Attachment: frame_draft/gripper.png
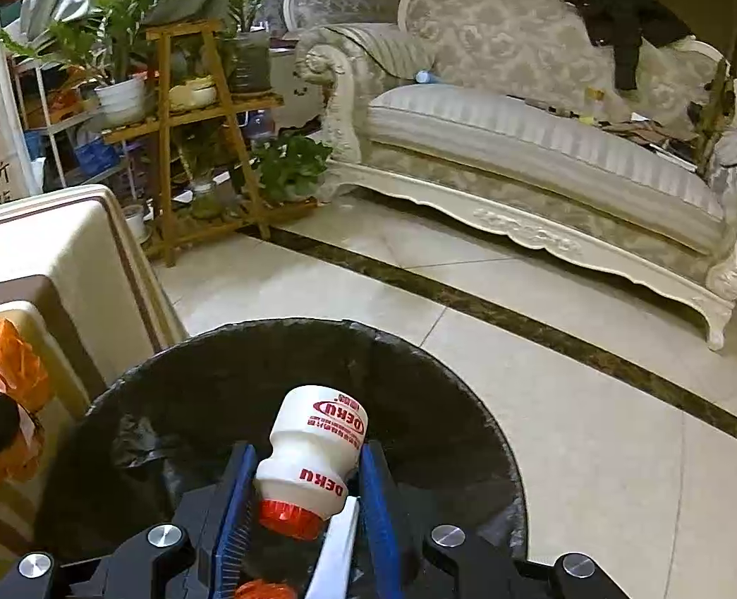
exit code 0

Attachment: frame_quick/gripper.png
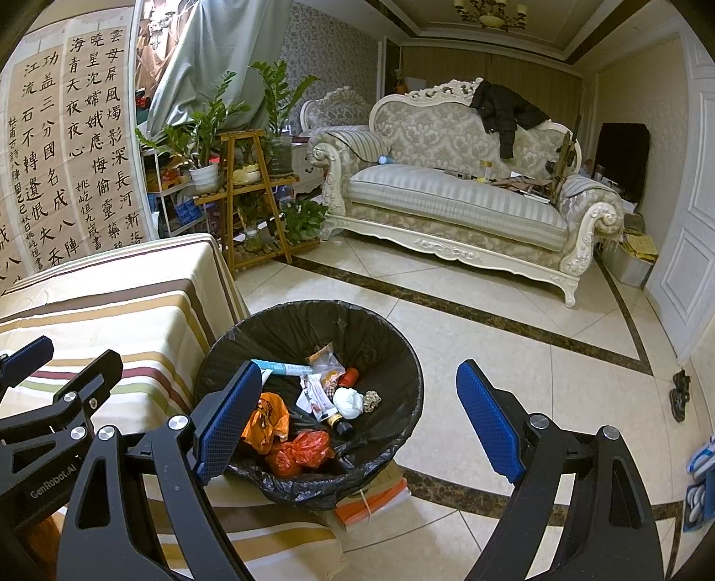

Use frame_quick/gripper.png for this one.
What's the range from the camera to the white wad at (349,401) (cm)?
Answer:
33.4 cm
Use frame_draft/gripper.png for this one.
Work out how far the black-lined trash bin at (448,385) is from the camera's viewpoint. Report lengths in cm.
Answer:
26.6 cm
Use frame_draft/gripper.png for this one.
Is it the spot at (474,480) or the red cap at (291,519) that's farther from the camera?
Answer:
The spot at (474,480)
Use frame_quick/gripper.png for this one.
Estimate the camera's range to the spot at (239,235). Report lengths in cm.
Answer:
142.9 cm
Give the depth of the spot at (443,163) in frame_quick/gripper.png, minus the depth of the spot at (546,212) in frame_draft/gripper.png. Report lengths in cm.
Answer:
44.8 cm
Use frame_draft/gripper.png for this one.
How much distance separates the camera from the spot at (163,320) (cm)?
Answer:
44.0 cm
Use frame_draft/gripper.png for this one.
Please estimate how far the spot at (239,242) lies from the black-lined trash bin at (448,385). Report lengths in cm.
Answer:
130.4 cm
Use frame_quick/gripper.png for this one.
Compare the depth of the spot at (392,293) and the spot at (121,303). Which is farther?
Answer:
The spot at (392,293)
